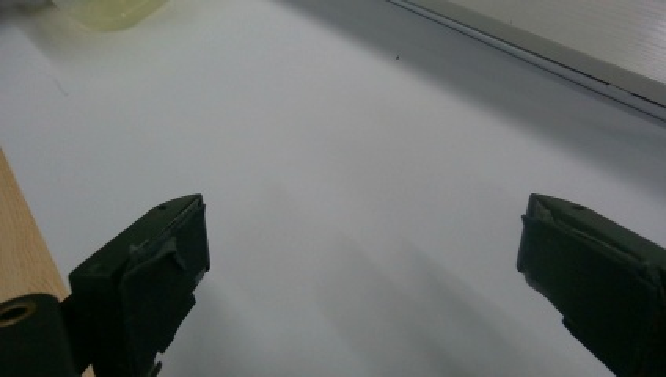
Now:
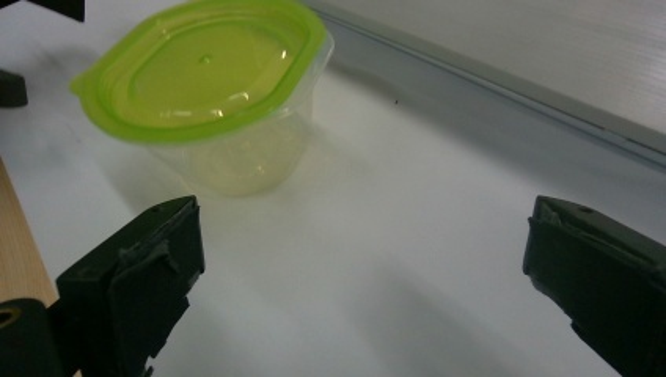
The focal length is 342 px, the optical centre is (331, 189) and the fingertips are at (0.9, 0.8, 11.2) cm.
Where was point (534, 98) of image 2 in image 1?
[539, 53]
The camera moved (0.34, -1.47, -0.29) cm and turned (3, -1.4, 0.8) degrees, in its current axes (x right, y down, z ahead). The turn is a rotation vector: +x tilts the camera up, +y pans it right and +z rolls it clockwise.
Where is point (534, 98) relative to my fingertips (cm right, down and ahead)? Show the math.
In image 1: (539, 53)
Lens distortion: small
With the camera's turn undone = (539, 53) rotated by (-3, 1.4, -0.8) degrees = (545, 69)
Parallax in y = 69 − 98 = -29 px
Pixels from centre = 69 − 189 = -120 px
Depth = (focal length × move down − pixels from centre × move ahead) / parallax = (342 × (-1.47) − (-120) × (-0.29)) / (-29) = (-502.74 − 34.8) / (-29) = -537.54 / (-29) = 18.5 cm
Right of the camera ≈ 11.1 cm
Down from the camera ≈ -5.0 cm
From the fingertips = (right, down, depth) − fingertips = (11.1, -5.0, 18.5) − (0.9, 0.8, 11.2) = (10.2, -5.8, 7.3) cm
Would the fingertips close on that exact spot? no
